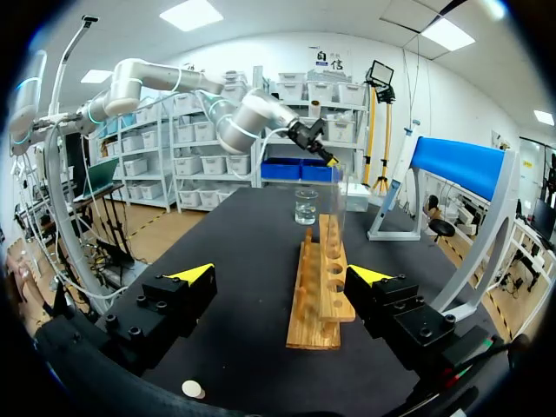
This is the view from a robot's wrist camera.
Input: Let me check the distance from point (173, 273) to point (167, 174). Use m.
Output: ~2.59 m
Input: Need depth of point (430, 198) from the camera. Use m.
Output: It's about 1.37 m away.
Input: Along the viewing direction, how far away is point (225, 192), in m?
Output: Roughly 2.15 m from the viewpoint.
